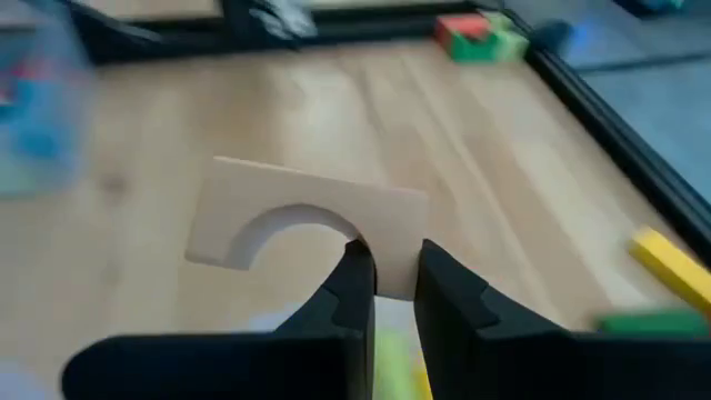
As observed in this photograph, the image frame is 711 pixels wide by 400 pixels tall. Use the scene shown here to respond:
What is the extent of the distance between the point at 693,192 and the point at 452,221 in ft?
0.764

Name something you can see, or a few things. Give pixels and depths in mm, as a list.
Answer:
- tan arch-shaped block (306, 188): 99 mm
- arch (391, 258): 97 mm

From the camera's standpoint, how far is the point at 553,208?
0.334 metres

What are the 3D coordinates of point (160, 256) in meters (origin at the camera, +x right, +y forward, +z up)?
(-0.157, 0.289, -0.046)

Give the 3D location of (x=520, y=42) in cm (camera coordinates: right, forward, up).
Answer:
(21.9, 47.1, 20.6)

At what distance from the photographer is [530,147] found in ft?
1.249

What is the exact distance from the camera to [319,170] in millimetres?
349

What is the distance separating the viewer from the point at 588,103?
15.94 inches

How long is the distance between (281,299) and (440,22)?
41.4cm

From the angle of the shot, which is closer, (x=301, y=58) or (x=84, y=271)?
(x=84, y=271)

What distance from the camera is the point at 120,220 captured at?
1.008 ft

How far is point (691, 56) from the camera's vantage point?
7.416 feet

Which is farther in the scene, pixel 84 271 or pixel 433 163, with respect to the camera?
pixel 433 163

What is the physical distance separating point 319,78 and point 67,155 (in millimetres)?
269

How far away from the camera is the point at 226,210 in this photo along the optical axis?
0.098m

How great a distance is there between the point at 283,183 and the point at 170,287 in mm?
225

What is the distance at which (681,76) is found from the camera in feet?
6.976

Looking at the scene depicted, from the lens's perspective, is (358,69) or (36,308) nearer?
(36,308)
